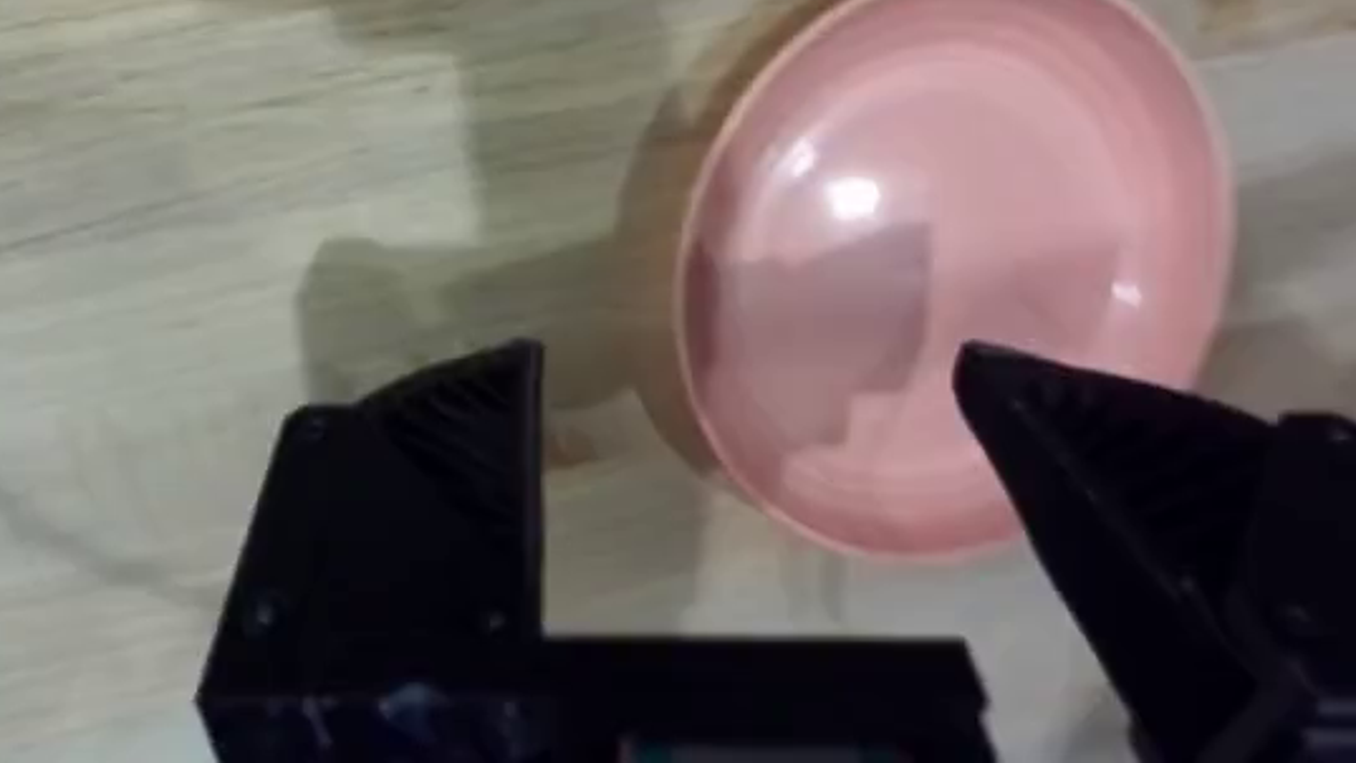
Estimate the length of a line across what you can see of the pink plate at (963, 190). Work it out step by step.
Real span ≈ 17.5 cm
Opposite edges: (714, 452), (1173, 52)
Span in pixels = √((1173 − 714)² + (452 − 52)²) = 609 px
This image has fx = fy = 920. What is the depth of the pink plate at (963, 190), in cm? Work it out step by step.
Distance = focal length × real span / span in pixels = 920 × 17.5 / 609 = 26.4 cm
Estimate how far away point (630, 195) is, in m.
0.269
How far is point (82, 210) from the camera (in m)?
0.243
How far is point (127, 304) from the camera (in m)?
0.250
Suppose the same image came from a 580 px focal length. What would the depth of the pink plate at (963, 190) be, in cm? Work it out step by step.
Distance = focal length × real span / span in pixels = 580 × 17.5 / 609 = 16.7 cm
